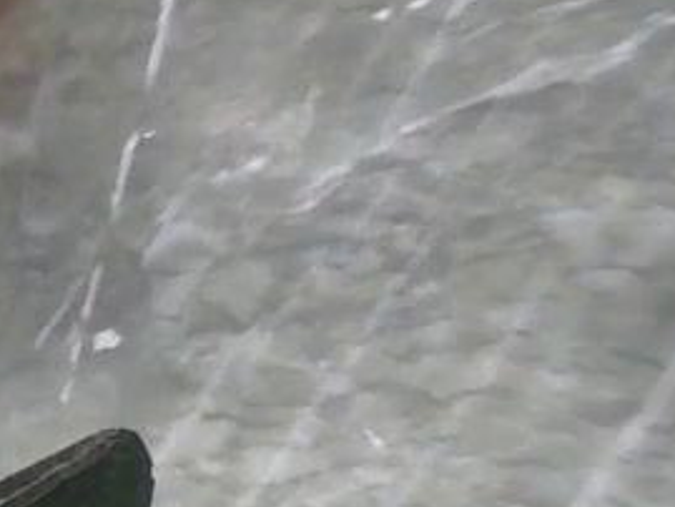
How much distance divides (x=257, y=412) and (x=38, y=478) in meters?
0.18

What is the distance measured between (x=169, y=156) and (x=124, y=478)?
0.19m

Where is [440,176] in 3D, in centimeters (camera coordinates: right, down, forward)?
(2.9, -2.1, 29.8)

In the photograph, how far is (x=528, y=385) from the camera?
27.5cm

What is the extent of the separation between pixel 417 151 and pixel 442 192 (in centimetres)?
1.4

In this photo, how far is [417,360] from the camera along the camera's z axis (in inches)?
11.33

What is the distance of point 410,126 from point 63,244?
0.11 meters

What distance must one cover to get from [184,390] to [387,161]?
0.09m

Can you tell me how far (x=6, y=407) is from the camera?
1.081 ft

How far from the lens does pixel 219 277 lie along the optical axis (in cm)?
31.5

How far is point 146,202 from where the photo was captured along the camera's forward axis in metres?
0.33

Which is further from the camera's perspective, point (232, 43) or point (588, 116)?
point (232, 43)

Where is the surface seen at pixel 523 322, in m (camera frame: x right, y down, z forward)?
(0.049, 0.018, 0.280)

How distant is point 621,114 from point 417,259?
0.219 ft

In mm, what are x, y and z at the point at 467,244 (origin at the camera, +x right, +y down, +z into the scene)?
(35, -2, 290)

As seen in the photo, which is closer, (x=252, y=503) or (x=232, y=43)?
(x=252, y=503)

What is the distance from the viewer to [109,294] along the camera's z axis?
32.6 cm

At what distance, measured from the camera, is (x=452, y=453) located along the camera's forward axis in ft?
0.91

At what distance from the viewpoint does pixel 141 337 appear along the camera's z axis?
31.9 centimetres

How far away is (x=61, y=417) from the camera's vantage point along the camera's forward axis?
0.32 m
